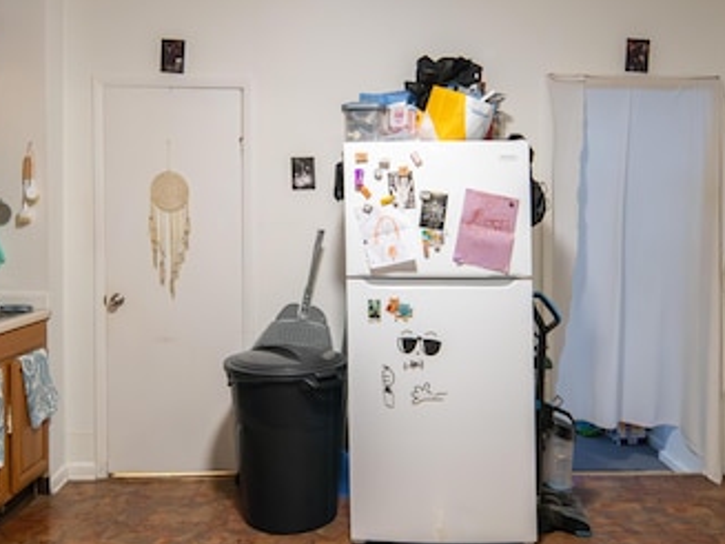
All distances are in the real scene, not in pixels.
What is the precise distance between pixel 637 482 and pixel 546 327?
116cm

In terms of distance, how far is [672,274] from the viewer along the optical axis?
377 centimetres

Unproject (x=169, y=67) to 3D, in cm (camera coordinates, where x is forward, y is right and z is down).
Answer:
(342, -99, -104)

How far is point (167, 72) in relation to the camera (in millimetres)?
3432

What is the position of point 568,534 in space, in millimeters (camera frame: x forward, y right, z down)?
(3109, 862, 1113)

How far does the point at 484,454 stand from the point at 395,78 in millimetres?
1874

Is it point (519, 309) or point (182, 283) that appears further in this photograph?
point (182, 283)

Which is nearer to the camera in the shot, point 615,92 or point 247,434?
point 247,434

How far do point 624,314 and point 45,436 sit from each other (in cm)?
302

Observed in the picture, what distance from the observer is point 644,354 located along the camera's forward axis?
12.7 feet

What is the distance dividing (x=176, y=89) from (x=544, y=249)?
6.72 feet

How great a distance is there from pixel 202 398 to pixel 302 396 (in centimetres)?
88

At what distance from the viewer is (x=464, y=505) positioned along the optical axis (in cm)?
291

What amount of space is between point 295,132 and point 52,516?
7.13 ft

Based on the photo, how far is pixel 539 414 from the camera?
10.2ft

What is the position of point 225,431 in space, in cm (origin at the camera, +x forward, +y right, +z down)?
(357, -72, 83)

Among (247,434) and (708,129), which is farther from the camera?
(708,129)

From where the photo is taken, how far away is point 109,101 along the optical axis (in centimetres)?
342

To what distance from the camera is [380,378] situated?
2883 millimetres

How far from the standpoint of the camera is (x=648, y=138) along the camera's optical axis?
3.76 meters

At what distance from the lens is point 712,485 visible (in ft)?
12.2
